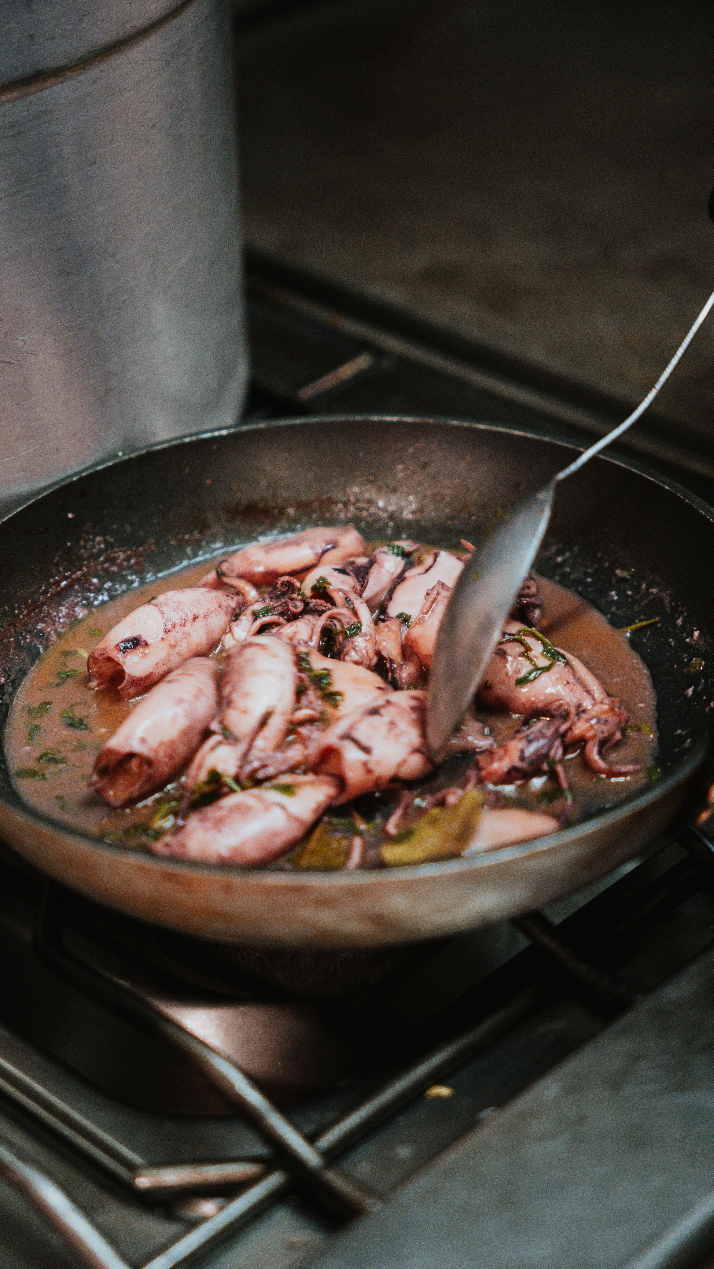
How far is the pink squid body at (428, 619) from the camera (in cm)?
83.6
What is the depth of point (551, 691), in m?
0.820
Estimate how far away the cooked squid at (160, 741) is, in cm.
79.6
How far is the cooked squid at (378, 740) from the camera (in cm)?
78.0
